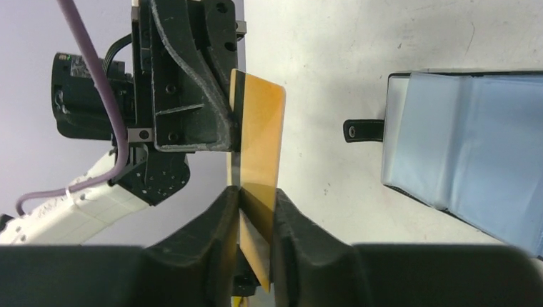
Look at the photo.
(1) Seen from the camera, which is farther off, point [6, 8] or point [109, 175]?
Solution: Point [6, 8]
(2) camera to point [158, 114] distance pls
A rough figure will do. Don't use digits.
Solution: Seven inches
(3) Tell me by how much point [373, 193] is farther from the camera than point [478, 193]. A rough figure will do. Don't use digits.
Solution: Five inches
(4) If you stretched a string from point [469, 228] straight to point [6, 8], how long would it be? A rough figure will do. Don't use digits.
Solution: Thirty-one inches
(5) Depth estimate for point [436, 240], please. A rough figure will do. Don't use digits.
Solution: Ten inches
